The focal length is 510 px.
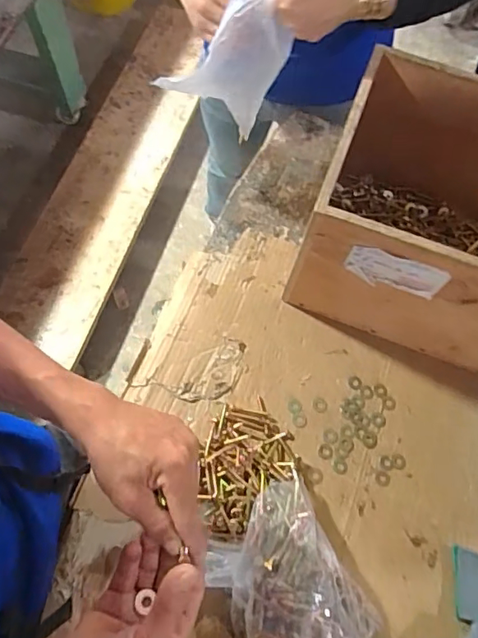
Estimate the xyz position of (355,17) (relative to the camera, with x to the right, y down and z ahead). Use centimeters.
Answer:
(13.0, -34.0, 56.3)

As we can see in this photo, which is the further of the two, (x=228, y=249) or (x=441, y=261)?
(x=228, y=249)

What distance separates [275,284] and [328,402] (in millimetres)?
180

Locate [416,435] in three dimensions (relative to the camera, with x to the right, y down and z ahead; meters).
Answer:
(0.229, 0.148, 0.679)

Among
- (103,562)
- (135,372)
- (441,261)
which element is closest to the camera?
(441,261)

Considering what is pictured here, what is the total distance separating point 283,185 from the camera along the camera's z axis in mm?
811

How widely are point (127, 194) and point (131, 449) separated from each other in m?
1.225

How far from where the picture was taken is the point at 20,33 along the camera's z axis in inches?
61.92

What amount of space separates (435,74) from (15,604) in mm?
708

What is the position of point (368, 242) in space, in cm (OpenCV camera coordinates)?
(13.5, -8.2, 53.7)

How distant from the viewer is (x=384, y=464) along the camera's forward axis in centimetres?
66.6

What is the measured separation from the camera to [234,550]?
1.902 ft

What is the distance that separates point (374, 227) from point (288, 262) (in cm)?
25.0

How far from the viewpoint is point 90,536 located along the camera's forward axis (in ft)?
2.004

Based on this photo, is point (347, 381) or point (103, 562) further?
point (347, 381)

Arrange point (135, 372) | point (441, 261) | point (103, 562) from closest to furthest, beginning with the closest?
point (441, 261) < point (103, 562) < point (135, 372)

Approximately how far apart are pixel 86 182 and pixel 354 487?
1.202 m

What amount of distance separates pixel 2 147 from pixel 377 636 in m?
1.736

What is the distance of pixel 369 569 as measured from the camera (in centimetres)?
62.5

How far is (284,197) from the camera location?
0.803m

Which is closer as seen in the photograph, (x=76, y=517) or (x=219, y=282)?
(x=76, y=517)

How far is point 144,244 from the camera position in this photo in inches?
63.37

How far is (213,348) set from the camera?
2.317 ft
